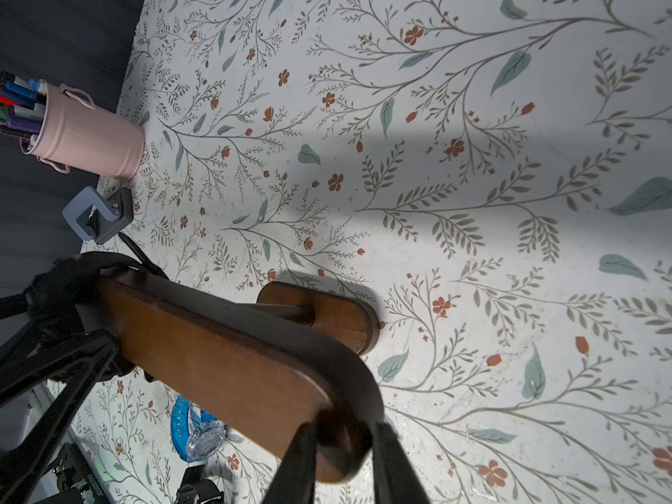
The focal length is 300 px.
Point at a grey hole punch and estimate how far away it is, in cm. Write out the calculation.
Location: (98, 225)
Edge pixels: (73, 230), (129, 189)
Size in pixels = sqrt((129 - 73)^2 + (230 - 189)^2) = 69 px
True size: about 11.2 cm
Depth = focal length * true size / size in pixels = 300 * 11.2 / 69 = 48.7 cm
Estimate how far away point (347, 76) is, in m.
0.29
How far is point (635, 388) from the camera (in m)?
0.17
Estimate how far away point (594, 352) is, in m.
0.18
